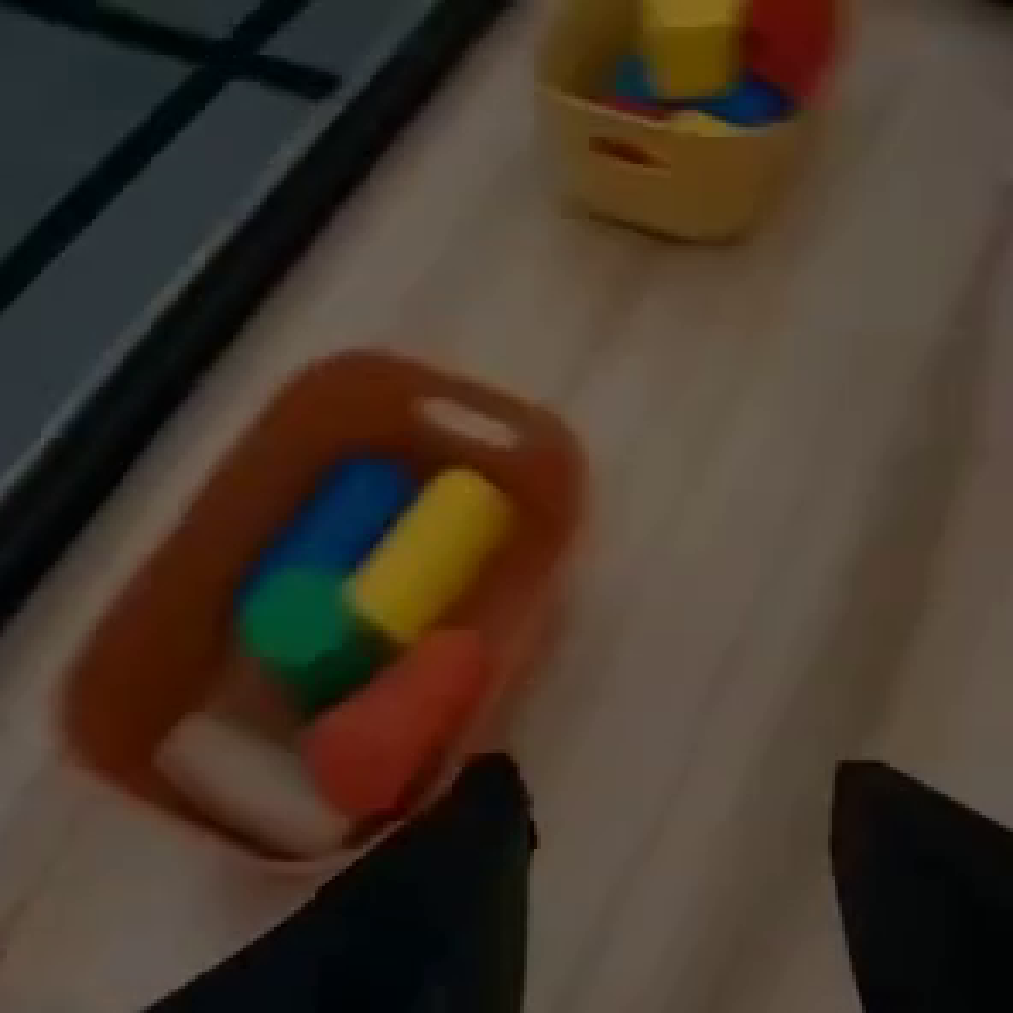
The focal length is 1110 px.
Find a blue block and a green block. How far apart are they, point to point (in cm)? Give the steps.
Blue block: pixel (333, 532), depth ≈ 34.4 cm
Green block: pixel (302, 634), depth ≈ 29.0 cm
Offset in the image plane ≈ 3.2 cm
Depth offset = 34.4 - 29.0 = 5.4 cm
Straight-line distance = sqrt(offset in the image plane^2 + depth offset^2) = sqrt(3.2^2 + 5.4^2) = 6.3 cm
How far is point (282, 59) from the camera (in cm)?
187.2
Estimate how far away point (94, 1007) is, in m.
0.31
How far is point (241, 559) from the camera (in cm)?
34.0
